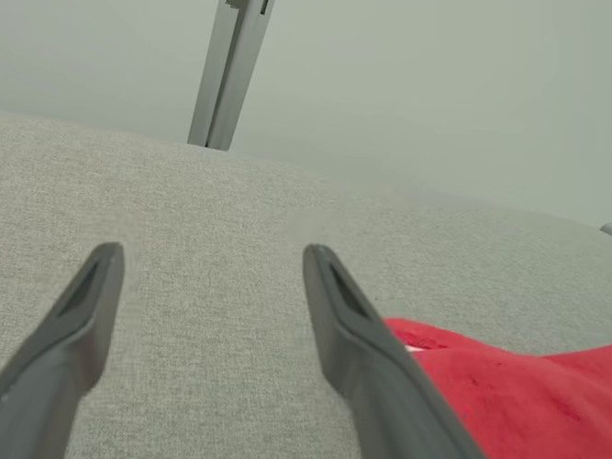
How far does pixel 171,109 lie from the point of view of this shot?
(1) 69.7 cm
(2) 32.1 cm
1
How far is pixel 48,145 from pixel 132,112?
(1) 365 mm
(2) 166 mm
1
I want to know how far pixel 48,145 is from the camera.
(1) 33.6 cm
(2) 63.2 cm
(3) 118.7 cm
1
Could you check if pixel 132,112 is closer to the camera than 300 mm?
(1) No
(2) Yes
1
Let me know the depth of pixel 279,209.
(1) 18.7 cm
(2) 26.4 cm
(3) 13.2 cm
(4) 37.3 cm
4
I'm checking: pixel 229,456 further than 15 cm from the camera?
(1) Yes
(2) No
1
